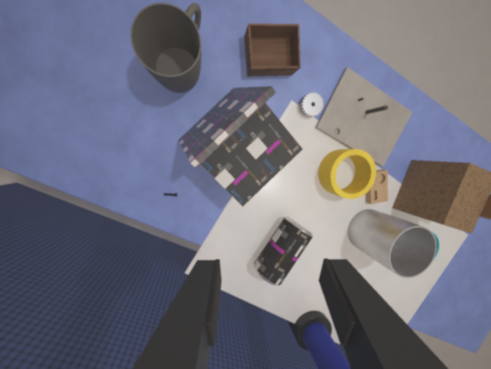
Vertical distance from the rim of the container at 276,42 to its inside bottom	3.7 centimeters
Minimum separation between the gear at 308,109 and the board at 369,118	1.1 centimeters
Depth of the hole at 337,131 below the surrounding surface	0.6 centimeters
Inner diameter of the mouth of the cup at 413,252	9.4 centimeters
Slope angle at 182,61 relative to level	0 degrees
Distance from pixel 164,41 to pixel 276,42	19.7 centimeters
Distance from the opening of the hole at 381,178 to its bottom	0.7 centimeters
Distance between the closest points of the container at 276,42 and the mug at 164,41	7.5 centimeters
